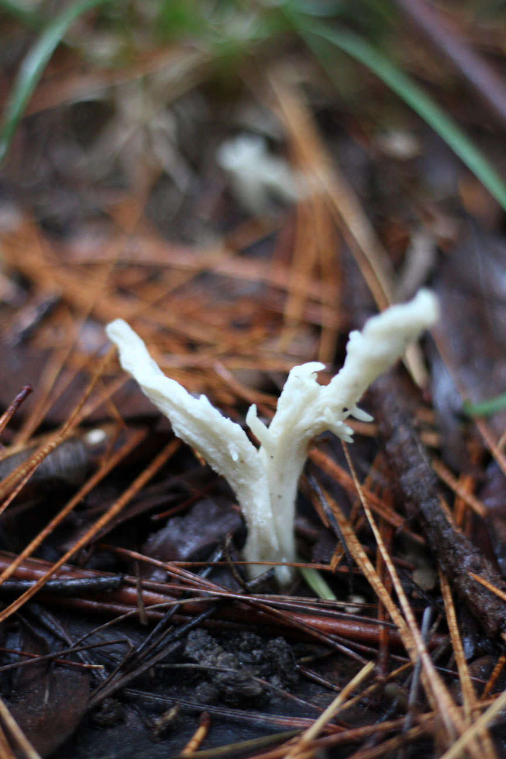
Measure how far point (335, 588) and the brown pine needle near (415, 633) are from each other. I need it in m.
About 0.020m apart.
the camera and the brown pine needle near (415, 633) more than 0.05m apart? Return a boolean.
True
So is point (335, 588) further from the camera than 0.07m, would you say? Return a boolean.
True
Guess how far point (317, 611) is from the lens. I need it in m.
About 0.123m from the camera.
